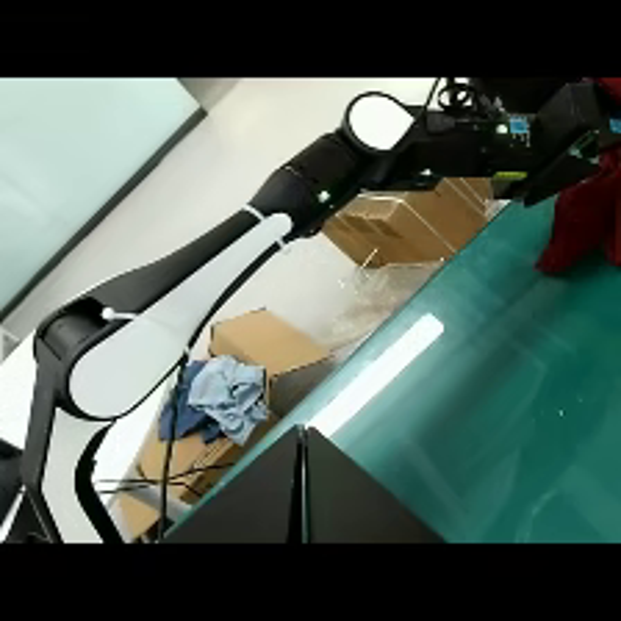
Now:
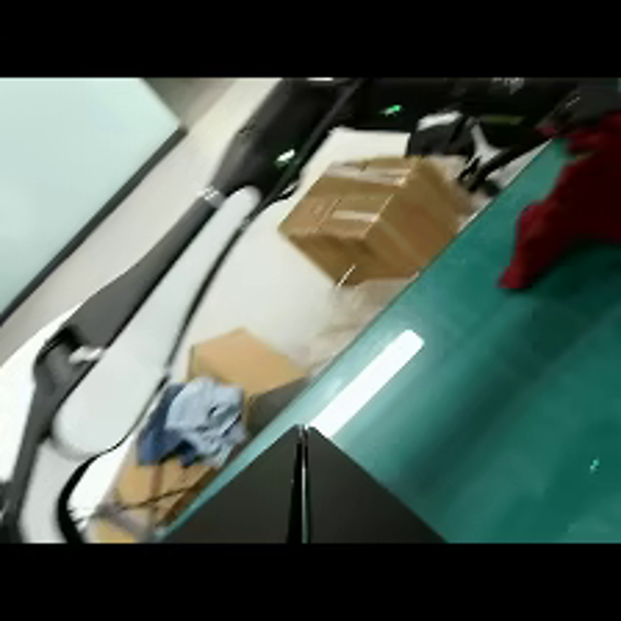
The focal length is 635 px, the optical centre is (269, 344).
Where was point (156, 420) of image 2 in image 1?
[176, 397]
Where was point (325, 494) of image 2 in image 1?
on the gripper
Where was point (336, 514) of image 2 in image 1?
on the gripper
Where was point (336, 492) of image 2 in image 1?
on the gripper
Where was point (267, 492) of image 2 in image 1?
on the gripper
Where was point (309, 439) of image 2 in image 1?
on the gripper
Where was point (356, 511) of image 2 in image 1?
on the gripper
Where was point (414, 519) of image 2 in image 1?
on the gripper
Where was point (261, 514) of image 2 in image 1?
on the gripper
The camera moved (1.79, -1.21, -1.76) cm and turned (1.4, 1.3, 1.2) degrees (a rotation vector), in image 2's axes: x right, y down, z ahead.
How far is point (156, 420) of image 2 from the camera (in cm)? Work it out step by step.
Same point in image 1: (176, 397)
Lens distortion: small
Corrected for the turn = (176, 397) rotated by (-1.4, -1.3, -1.2) degrees = (162, 415)
Parallax in x = 162 − 156 = 6 px, too small to triangulate
Depth ≈ 134.1 cm
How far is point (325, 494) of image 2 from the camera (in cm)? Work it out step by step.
Same point in image 1: it moves with the camera, so can't triangulate
Depth ≈ 12.4 cm
